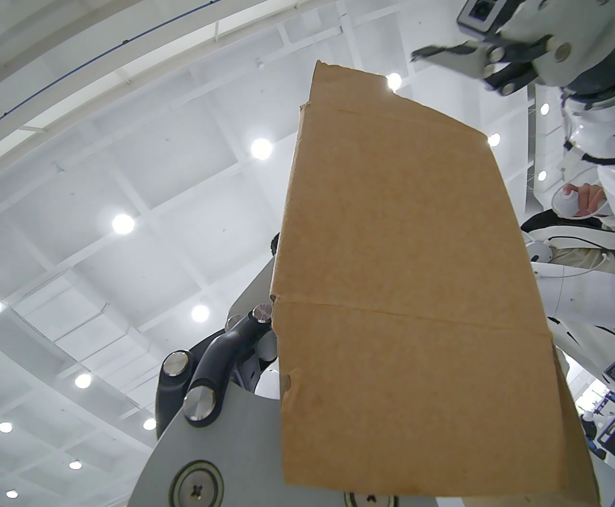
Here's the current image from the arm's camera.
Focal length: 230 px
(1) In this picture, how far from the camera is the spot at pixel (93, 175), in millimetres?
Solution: Approx. 2946 mm
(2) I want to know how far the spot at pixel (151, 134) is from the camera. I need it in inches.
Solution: Approx. 114.6 in
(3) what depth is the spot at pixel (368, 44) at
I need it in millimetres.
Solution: Approx. 2831 mm
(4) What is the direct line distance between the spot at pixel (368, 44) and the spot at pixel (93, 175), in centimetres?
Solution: Approx. 401.9 cm
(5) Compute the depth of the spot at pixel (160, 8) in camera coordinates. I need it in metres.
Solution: Approx. 2.102 m
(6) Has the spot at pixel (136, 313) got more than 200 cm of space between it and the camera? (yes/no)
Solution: Yes
